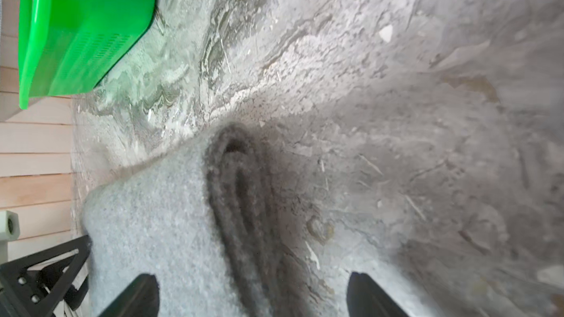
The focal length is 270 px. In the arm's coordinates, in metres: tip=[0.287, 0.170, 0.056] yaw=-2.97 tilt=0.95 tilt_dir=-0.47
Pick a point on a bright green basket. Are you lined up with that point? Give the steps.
Bright green basket: at (88, 14)
Going straight down, the gripper lands at: (330, 255)
Gap right in the picture ≈ -0.198 m
Gap up in the picture ≈ 0.155 m
Picture right, in the arm's axes = (cos(yaw), sin(yaw)) = (cos(-2.97), sin(-2.97)) = (-0.985, -0.171)
Picture up, in the arm's axes = (-sin(yaw), cos(yaw)) = (0.171, -0.985)
Move = gap right × picture right + gap up × picture up = -0.198 × (-0.985, -0.171) + 0.155 × (0.171, -0.985) = (0.222, -0.119) m
New position = tip + move = (0.287, 0.170) + (0.222, -0.119) = (0.509, 0.051) m
Length of the move = √(0.222² + (-0.119)²) = 0.252 m
Lined up (within 0.02 m)? 0.252 ≥ 0.02, so no
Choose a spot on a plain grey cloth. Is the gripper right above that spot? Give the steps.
Plain grey cloth: at (181, 223)
Going straight down, the gripper lands at: (330, 255)
Gap right in the picture ≈ -0.062 m
Gap up in the picture ≈ 0.009 m
Picture right, in the arm's axes = (cos(yaw), sin(yaw)) = (cos(-2.97), sin(-2.97)) = (-0.985, -0.171)
Picture up, in the arm's axes = (-sin(yaw), cos(yaw)) = (0.171, -0.985)
Move = gap right × picture right + gap up × picture up = -0.062 × (-0.985, -0.171) + 0.009 × (0.171, -0.985) = (0.063, 0.002) m
New position = tip + move = (0.287, 0.170) + (0.063, 0.002) = (0.350, 0.172) m
Length of the move = √(0.063² + 0.002²) = 0.063 m
Lined up (within 0.02 m)? 0.063 ≥ 0.02, so no
